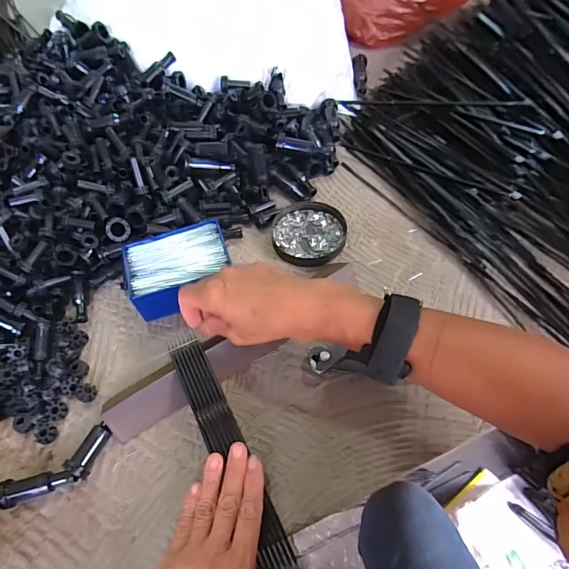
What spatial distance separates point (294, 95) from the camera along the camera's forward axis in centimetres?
59.1

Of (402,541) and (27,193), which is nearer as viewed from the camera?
(27,193)

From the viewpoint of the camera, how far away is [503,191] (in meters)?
0.49

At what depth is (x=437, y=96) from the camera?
559mm

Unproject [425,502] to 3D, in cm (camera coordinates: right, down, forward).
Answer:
(20.7, 32.6, 57.2)

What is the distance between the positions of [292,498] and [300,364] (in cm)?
12.5

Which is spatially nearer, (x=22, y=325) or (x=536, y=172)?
(x=22, y=325)

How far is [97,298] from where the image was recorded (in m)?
0.44

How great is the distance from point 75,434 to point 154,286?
6.57 inches

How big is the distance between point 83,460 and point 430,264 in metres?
0.40

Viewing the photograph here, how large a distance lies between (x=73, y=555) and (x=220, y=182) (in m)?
0.41

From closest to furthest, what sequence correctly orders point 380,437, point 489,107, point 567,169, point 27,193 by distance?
point 380,437
point 27,193
point 567,169
point 489,107

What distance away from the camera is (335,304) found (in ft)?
0.94

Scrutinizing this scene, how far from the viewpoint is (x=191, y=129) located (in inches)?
19.76

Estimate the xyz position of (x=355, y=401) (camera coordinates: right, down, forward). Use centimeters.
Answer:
(6.4, 11.1, 36.4)

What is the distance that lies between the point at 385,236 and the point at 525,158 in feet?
0.57

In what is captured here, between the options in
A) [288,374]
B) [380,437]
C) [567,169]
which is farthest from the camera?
[567,169]

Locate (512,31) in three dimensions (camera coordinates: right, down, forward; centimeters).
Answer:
(27.4, -30.3, 55.4)

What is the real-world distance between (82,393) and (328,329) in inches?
9.84

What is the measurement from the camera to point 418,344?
27.1cm

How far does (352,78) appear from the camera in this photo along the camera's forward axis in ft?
2.10

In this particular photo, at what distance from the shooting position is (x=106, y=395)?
0.37 meters
